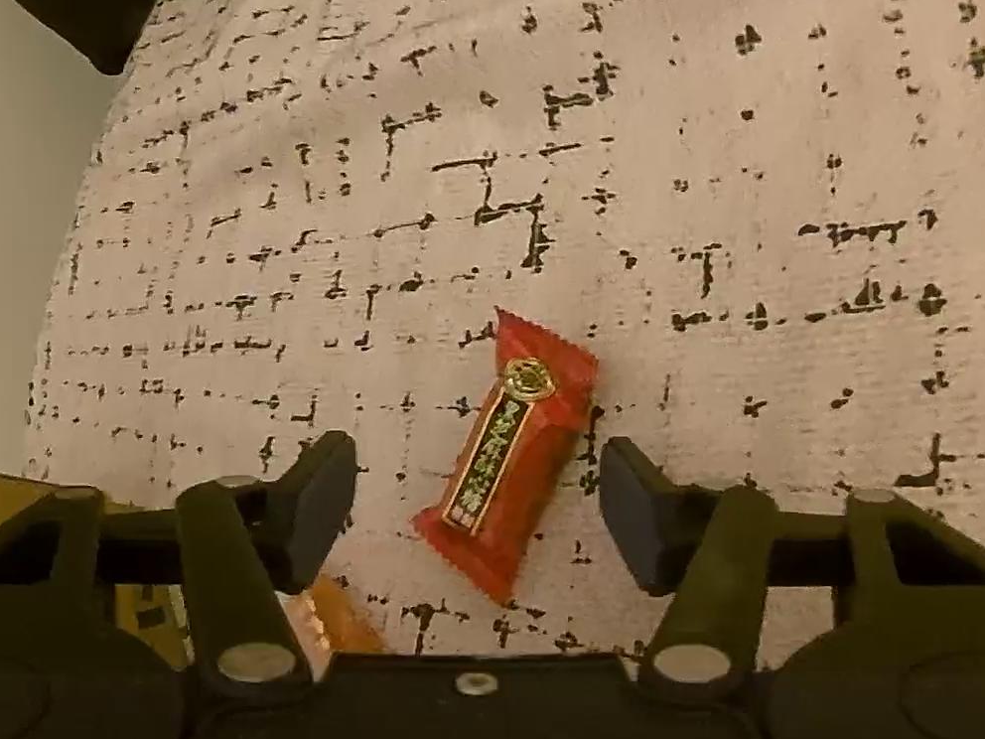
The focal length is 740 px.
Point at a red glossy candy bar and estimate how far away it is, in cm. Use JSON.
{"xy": [512, 463], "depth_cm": 17.8}
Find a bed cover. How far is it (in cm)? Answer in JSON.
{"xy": [806, 92], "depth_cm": 17.5}
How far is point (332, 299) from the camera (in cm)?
26.0
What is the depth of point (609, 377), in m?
0.18
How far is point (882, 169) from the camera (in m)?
0.16
